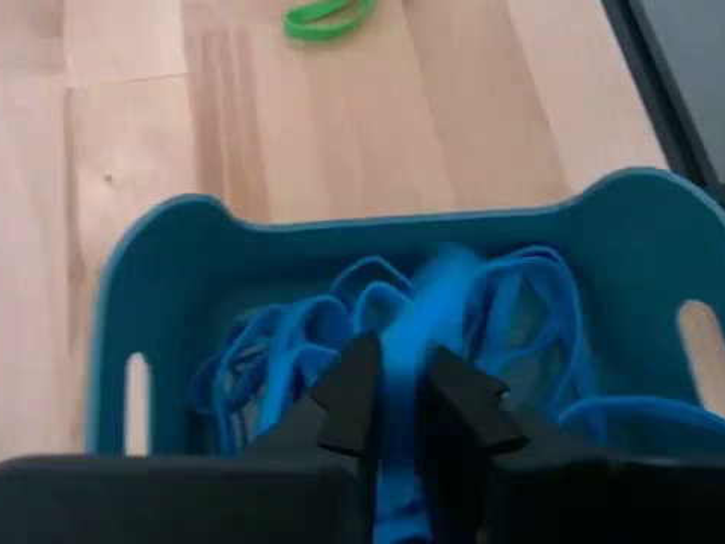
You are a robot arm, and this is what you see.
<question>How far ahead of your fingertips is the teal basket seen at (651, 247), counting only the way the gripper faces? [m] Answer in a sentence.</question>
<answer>Ignoring sideways offset, the teal basket seen at (651, 247) is ahead of the fingertips along the tool axis by 0.035 m.</answer>
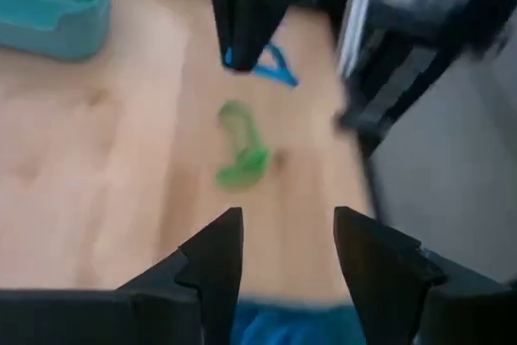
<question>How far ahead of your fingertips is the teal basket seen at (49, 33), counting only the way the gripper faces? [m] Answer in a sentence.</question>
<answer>Ignoring sideways offset, the teal basket seen at (49, 33) is ahead of the fingertips along the tool axis by 0.190 m.</answer>
